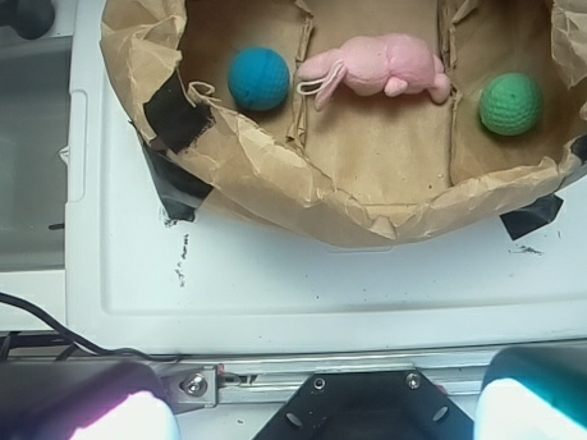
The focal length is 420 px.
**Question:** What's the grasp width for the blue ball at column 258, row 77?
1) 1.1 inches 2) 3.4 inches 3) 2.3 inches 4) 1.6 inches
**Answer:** 4

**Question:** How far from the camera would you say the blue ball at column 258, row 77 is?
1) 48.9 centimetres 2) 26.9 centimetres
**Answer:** 2

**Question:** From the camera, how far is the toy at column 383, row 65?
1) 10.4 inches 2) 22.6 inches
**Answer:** 1

